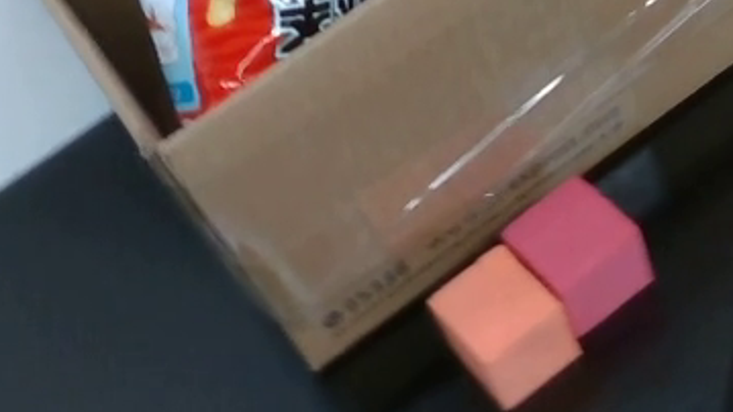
The span of the orange block at 505,325 from edge to edge is 1.6 inches.
The camera depth at the orange block at 505,325 is 17.4 inches.
